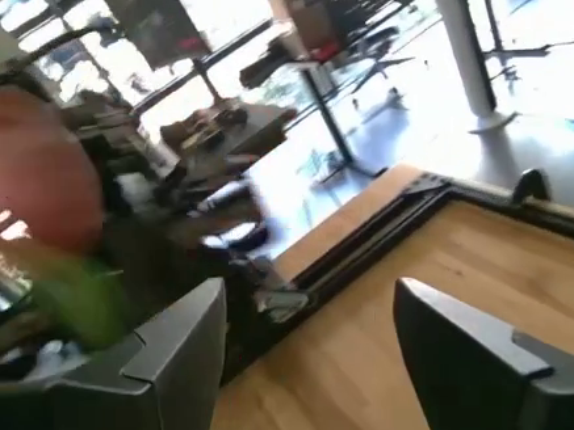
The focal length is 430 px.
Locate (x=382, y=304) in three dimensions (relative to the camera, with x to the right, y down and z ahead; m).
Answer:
(0.129, 0.121, 0.574)

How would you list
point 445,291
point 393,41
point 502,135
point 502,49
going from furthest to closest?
point 393,41, point 502,49, point 502,135, point 445,291

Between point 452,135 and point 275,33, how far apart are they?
1179mm

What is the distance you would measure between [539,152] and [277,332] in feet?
6.295

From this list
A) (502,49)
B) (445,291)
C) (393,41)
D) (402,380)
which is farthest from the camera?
(393,41)

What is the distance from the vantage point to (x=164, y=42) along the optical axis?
39.61 inches

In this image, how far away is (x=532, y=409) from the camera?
59 mm

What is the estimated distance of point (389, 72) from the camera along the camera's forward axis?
11.625 ft

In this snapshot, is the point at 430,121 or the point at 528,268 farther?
the point at 430,121

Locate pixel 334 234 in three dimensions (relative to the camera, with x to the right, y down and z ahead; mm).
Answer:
(80, 33, 729)

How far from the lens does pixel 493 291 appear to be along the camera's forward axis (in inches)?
19.92

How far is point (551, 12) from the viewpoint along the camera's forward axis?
3.167m

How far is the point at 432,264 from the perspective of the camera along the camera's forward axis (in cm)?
58.7

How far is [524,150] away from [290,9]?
133.5cm

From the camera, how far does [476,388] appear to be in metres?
0.071

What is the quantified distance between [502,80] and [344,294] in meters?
2.654

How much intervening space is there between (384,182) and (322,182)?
2.068 m

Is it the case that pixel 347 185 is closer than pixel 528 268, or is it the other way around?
pixel 528 268

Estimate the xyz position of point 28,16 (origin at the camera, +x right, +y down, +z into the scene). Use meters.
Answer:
(-1.764, -1.354, 2.870)

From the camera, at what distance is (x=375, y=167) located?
2.659m

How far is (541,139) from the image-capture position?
209.9 cm

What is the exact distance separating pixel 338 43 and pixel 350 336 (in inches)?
75.91
